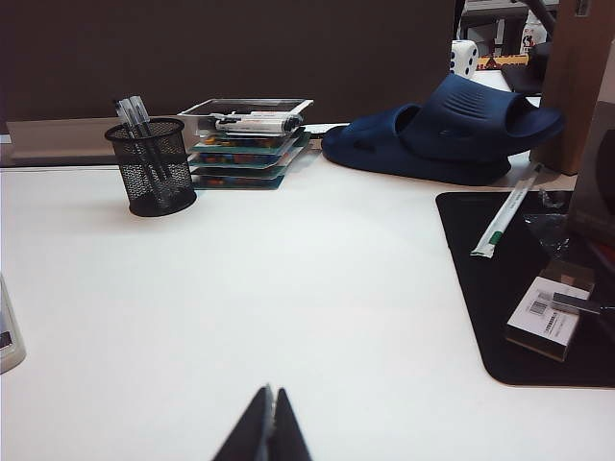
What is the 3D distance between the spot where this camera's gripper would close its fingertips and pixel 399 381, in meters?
0.212

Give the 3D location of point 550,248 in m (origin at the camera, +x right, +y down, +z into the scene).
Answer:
(0.217, 0.018, 0.401)

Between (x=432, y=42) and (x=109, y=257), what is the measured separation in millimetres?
557

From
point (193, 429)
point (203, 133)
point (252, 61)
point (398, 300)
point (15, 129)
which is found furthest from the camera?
point (15, 129)

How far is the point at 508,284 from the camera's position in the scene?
0.362m

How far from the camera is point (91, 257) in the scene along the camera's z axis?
46.2 centimetres

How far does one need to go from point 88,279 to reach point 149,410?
0.192 meters

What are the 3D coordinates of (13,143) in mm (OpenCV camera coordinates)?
(-561, -160, 822)

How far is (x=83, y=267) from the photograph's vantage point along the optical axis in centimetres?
44.6

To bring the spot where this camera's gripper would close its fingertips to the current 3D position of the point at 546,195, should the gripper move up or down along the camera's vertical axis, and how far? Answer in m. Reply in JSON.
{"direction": "up", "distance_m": 0.075}

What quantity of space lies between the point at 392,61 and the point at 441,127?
223 mm

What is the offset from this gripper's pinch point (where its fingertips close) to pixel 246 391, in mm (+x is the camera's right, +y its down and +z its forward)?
(-35, 70, 195)

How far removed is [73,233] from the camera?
20.21 inches

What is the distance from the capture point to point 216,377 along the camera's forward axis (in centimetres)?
30.3

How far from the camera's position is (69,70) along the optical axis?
2.547ft

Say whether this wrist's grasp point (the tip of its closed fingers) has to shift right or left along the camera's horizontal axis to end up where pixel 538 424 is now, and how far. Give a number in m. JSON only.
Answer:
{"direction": "right", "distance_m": 0.139}

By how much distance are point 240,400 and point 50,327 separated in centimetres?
19.2

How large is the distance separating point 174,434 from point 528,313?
0.248 m

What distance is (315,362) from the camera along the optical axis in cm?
30.8

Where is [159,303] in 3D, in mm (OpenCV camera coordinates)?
(-133, 65, 381)

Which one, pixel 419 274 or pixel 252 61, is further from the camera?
pixel 252 61

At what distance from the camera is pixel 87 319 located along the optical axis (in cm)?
37.2

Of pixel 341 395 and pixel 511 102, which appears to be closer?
pixel 341 395

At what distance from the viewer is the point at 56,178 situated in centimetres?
68.8

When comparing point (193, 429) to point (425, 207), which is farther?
point (425, 207)

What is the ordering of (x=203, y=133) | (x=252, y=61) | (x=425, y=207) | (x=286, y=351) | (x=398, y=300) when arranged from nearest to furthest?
(x=286, y=351)
(x=398, y=300)
(x=425, y=207)
(x=203, y=133)
(x=252, y=61)

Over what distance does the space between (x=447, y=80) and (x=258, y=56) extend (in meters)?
0.325
